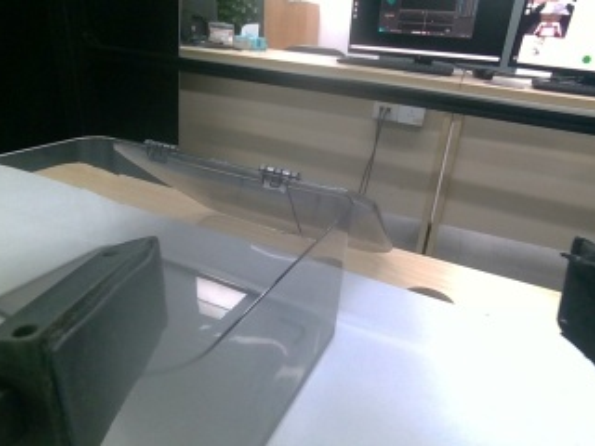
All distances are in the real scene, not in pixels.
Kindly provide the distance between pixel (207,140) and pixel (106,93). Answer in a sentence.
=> My estimate is 1.4 feet.
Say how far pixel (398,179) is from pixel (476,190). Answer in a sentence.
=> It comes to 0.9 feet.
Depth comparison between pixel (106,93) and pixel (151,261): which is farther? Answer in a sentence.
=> Pixel (106,93) sits farther back.
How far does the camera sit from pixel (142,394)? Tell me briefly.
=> Around 0.4 feet.
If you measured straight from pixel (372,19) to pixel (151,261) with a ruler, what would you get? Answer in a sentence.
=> It comes to 5.8 feet.
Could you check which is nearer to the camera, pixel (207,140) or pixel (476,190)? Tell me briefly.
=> Pixel (476,190), it seems.
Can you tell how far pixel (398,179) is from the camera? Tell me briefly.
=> Looks like 4.7 feet.
